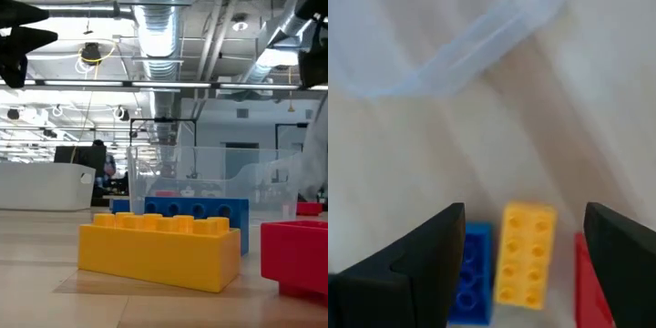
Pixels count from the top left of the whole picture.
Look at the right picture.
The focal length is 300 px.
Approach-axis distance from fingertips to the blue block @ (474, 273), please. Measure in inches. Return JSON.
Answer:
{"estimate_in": 2.1}
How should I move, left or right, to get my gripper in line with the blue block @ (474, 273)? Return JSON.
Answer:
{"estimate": "left"}
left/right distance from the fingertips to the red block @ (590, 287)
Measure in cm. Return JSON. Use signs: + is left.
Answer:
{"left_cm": -4.8}
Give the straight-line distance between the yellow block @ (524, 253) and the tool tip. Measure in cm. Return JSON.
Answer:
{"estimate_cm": 8.4}
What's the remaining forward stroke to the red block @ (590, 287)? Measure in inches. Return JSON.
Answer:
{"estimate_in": 2.1}
